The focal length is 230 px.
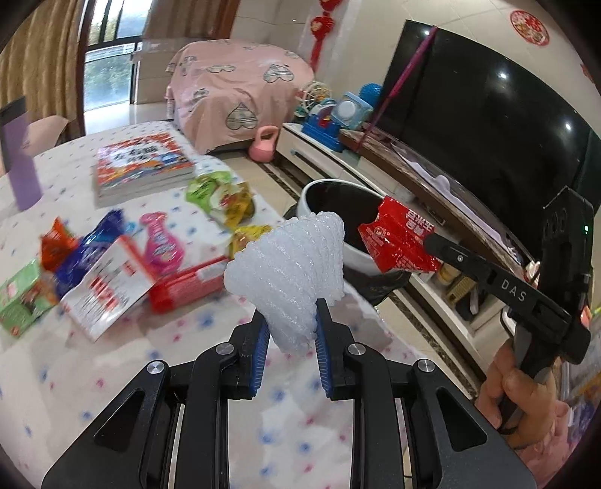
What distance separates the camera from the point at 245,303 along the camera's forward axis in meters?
0.219

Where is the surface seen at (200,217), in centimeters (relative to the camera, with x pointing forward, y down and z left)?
(28.7, -3.8, 11.7)

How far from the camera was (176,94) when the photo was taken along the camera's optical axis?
1.345 m

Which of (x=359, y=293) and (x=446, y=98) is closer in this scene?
(x=359, y=293)

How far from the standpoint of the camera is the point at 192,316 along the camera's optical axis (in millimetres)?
193

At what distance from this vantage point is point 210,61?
1.219 meters

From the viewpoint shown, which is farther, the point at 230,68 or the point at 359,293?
the point at 230,68

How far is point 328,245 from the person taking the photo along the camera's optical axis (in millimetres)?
138

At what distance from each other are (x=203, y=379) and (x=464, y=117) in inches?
46.06

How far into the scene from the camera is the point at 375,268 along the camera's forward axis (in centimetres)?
26.3

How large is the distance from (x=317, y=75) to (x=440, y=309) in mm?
1585

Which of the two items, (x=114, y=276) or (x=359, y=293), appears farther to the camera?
(x=359, y=293)

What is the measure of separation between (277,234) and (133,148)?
0.377 metres

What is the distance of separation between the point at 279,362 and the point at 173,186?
0.286 meters

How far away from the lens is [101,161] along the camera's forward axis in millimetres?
274

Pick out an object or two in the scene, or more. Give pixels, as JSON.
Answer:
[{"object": "tabletop", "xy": [56, 376]}]

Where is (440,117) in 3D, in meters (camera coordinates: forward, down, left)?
(0.772, -0.588, -0.690)

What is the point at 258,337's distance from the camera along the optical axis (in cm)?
8.8
